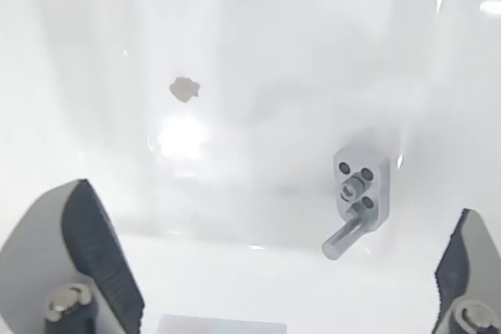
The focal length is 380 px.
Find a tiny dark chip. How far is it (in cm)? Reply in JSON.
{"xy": [185, 90], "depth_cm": 17.4}
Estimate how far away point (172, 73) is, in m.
0.170
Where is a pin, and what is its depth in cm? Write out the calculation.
Position in the image: (360, 198)
Endpoints: (336, 200), (389, 207)
Apparent span = sqrt((389 - 336)**2 + (207 - 200)**2) = 53 px
Physical span ~ 2.7 cm
Distance = focal length * physical span / apparent span = 380 * 2.7 / 53 = 19.4 cm
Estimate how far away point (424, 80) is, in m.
0.162
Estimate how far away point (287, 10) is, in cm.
15.3
